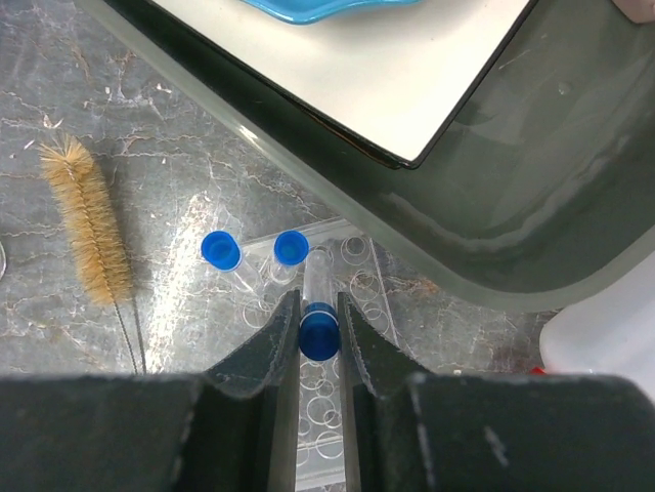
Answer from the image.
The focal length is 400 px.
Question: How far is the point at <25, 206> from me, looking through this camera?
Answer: 241 mm

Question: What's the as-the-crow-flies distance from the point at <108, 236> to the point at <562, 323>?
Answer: 245 mm

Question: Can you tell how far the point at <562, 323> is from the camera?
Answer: 200 mm

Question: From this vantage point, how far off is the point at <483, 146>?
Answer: 220 mm

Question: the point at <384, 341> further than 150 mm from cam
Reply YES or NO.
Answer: NO

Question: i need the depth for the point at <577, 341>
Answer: 189 mm

